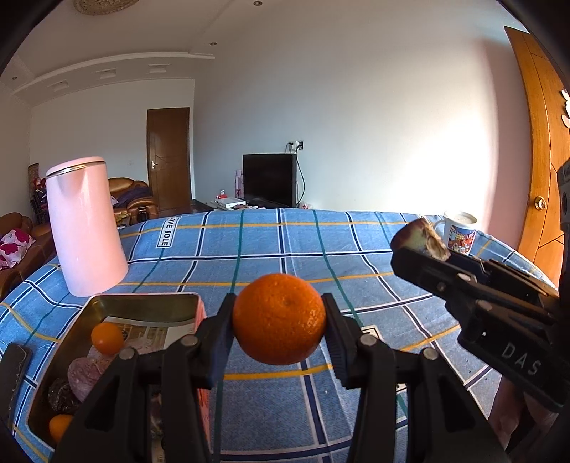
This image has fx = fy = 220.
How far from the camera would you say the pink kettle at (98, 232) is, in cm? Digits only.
25.7
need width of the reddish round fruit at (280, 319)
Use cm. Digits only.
4.3
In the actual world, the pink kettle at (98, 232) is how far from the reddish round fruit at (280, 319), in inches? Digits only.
13.3
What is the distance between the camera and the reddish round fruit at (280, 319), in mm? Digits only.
89
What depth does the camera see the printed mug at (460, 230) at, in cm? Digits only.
35.6
